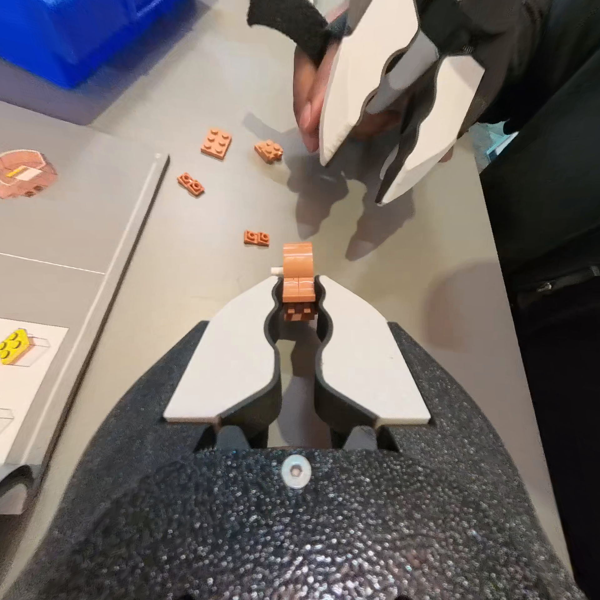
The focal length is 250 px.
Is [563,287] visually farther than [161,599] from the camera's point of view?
Yes

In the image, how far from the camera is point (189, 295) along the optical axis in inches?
5.79

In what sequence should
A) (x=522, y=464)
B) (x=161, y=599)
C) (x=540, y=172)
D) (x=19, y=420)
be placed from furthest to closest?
(x=540, y=172) > (x=522, y=464) > (x=19, y=420) > (x=161, y=599)

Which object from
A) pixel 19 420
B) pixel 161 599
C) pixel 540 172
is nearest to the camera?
pixel 161 599

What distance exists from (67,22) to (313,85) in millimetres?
132

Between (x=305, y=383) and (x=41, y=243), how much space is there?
0.524ft

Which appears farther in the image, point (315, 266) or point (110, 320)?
point (315, 266)

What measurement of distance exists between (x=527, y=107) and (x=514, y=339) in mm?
275

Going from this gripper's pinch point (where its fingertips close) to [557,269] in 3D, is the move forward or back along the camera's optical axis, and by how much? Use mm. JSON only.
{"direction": "forward", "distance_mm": 51}

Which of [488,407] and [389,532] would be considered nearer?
[389,532]

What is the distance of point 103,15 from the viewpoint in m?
0.149

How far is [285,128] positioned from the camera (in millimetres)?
217

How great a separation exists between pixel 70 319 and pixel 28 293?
0.023m

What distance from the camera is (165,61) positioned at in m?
0.201

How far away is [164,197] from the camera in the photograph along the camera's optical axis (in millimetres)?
163

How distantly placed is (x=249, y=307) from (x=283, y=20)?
17.5cm

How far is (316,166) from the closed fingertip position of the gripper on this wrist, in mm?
125

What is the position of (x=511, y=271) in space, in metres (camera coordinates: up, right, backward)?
(0.026, 0.197, -0.234)

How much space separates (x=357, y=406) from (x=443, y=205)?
0.251 metres

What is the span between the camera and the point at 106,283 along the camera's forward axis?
133mm

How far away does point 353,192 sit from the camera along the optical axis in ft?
0.710

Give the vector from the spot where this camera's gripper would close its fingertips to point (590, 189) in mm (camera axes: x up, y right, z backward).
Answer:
(70, 212, -41)

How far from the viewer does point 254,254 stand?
16.9 centimetres

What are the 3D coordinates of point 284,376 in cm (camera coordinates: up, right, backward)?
(-4.5, -0.9, -14.8)

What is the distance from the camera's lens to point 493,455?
0.055 m

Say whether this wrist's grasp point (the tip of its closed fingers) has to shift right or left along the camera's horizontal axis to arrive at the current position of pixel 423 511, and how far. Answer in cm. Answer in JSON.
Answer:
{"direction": "right", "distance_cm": 2.2}

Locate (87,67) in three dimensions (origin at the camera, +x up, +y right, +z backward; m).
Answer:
(0.155, -0.142, -0.168)
